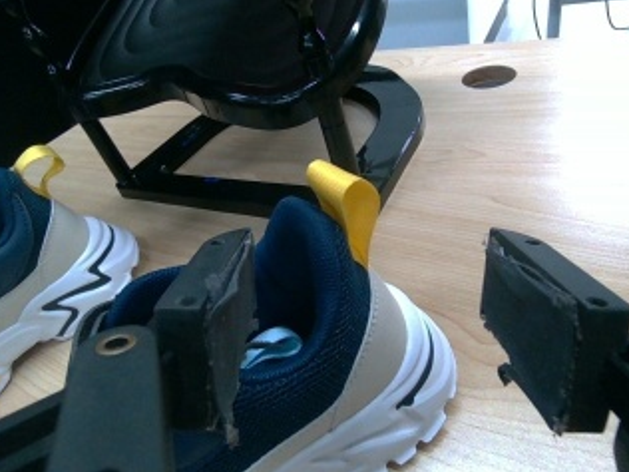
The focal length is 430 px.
In this image, the depth of the point at (596, 22) is roughly 1633 mm.
Of the point at (628, 409) and the point at (315, 409), the lower depth value goes to the point at (628, 409).
Between the point at (576, 136) and the point at (251, 321), the greater distance from the camera belongs to the point at (576, 136).
From the lens, the point at (20, 68) is about 826 mm away.
Along the camera's viewing axis, the point at (255, 176) is 386 mm out.
Taking depth into account, the point at (20, 68) and the point at (251, 321) are 965 mm apart.
From the point at (315, 409) to the point at (255, 176) it is 272 mm.
The straight-line distance between the point at (596, 22) and the point at (576, 136) is 1783 mm.
